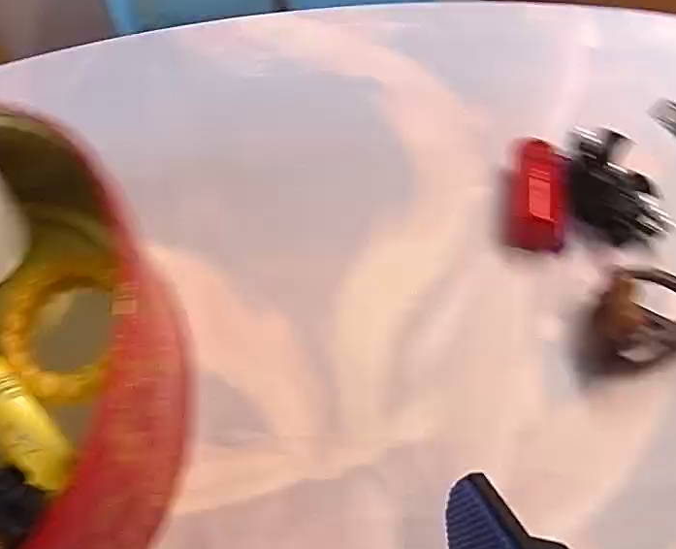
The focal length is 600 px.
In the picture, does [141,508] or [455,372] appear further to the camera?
[455,372]

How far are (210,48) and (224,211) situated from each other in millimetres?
148

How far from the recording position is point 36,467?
8.40 inches

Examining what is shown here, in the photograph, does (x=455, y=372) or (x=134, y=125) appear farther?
(x=134, y=125)

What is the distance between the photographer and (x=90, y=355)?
0.254m

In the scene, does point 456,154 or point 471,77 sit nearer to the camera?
point 456,154

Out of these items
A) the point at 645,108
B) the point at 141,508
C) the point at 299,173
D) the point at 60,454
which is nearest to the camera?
the point at 141,508

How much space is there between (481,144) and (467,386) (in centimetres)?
14.4

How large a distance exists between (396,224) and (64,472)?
0.193 m

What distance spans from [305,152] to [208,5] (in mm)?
510

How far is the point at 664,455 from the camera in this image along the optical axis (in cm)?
22.8

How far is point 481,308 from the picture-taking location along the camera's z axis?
0.268 m

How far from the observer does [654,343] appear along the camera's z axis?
25.1cm

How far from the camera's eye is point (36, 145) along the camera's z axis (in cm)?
24.5

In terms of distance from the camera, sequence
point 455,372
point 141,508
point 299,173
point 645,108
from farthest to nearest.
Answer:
1. point 645,108
2. point 299,173
3. point 455,372
4. point 141,508

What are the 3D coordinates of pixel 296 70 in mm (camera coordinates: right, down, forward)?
(-23, -129, 361)

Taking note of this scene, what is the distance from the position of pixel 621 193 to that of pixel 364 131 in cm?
14.5

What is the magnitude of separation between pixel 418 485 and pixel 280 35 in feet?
0.982

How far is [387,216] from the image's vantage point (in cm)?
29.7

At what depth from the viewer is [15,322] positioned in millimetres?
258

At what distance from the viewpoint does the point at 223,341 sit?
0.261m

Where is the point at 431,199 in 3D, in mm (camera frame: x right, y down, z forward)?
(49, -39, 302)

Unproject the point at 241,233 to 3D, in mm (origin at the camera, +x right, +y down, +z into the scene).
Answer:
(-48, -21, 293)
